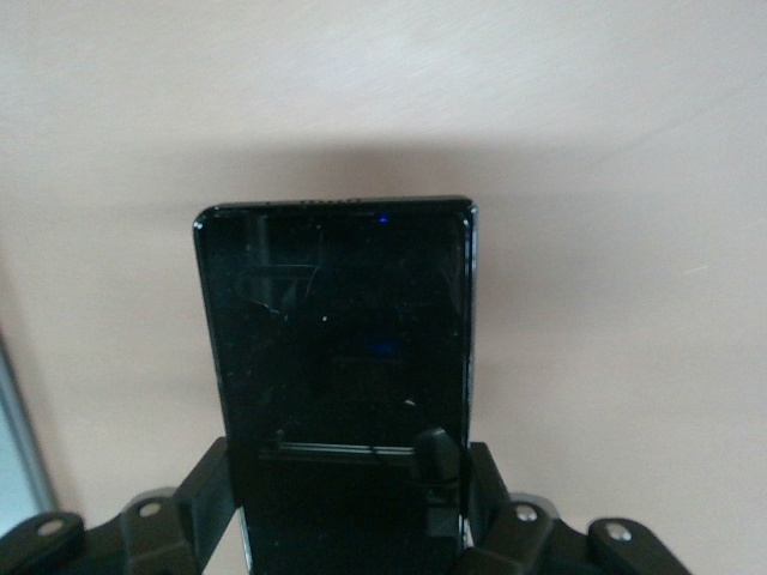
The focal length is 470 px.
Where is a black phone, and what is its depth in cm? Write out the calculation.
Position in the image: (339, 302)
Edges: (219, 386), (470, 386)
Size in pixels = 470 - 219 = 251 px
Actual size ≈ 6.8 cm
Depth = focal length × actual size / size in pixels = 470 × 6.8 / 251 = 12.7 cm
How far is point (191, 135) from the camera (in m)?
0.177
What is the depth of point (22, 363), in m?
0.215
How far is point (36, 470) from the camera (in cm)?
23.4
